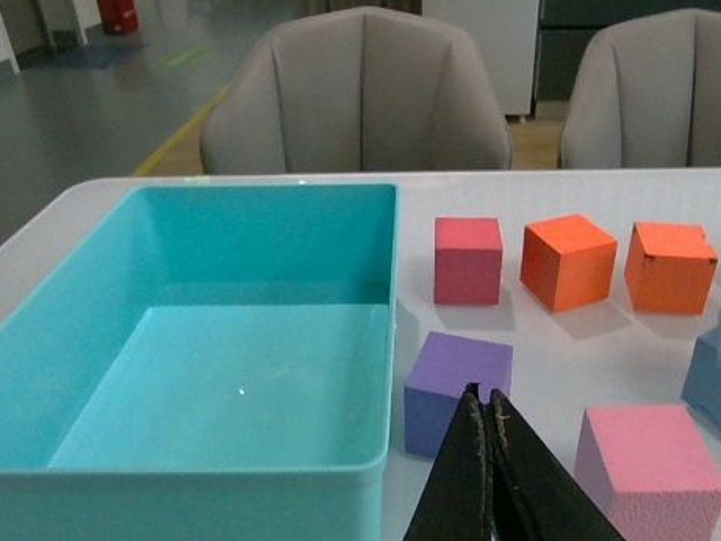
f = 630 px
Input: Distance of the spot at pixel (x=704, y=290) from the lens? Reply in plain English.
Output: 50.8 cm.
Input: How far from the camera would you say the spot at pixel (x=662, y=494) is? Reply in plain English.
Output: Somewhere near 30.3 cm.
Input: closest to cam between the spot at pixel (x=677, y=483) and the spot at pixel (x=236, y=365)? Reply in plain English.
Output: The spot at pixel (x=677, y=483) is closest.
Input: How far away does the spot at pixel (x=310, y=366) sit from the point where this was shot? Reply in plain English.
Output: Close to 49.8 cm.
